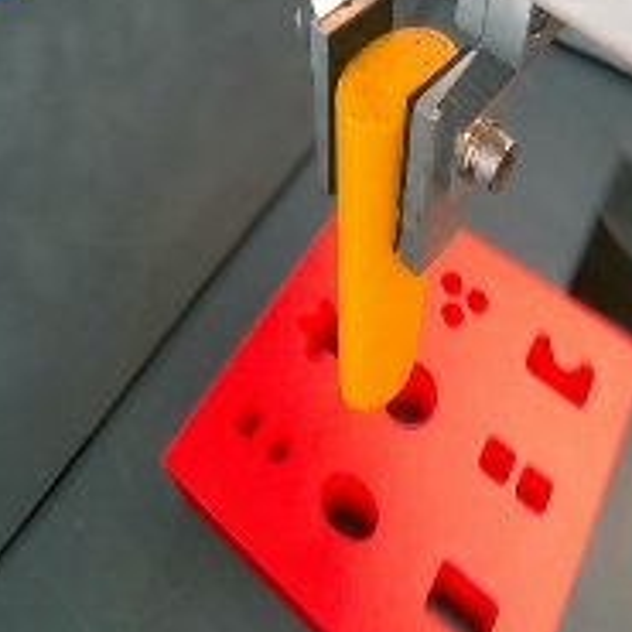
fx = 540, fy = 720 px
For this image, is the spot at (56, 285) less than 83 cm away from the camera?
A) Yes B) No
A) Yes
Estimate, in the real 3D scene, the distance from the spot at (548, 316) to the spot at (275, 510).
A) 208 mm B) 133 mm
A) 208 mm
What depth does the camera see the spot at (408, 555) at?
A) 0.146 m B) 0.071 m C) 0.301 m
C) 0.301 m
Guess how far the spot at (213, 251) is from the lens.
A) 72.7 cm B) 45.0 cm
B) 45.0 cm
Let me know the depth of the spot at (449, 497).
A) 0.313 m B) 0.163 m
A) 0.313 m
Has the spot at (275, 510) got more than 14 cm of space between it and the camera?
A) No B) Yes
B) Yes
